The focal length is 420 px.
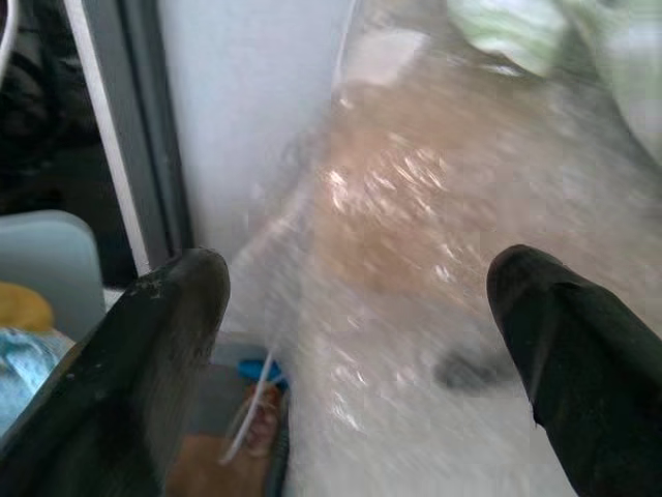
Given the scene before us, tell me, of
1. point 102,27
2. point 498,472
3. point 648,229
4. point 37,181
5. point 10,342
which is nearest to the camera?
point 648,229

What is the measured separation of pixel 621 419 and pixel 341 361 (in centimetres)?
12.2

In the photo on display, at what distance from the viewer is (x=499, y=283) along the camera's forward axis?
100 millimetres

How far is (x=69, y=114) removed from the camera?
34.97 inches

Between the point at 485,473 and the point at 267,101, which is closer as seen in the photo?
the point at 485,473

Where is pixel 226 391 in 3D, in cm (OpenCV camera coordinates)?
(-25.1, 33.3, 96.2)

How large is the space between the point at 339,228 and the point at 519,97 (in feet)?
0.243

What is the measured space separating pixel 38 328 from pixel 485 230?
0.350 m

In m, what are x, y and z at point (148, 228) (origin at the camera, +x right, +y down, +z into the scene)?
(-0.367, -0.036, 0.823)

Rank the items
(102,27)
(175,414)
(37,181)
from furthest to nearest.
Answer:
(37,181), (102,27), (175,414)

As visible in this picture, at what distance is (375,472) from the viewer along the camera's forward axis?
7.71 inches

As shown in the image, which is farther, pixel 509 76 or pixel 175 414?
pixel 509 76

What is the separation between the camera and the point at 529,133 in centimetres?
13.5

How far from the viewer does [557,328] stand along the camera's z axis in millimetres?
75

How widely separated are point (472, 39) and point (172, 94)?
68.8cm

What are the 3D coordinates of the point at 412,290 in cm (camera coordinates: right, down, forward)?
(2.7, 1.5, 14.9)

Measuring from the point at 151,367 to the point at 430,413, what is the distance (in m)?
0.136

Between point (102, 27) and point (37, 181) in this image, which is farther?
point (37, 181)

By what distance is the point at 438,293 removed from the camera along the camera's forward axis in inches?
5.78

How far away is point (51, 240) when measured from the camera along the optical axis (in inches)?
15.90

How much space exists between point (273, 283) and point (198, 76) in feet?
2.085

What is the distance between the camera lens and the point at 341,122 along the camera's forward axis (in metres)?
0.150

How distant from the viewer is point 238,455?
87.7 cm
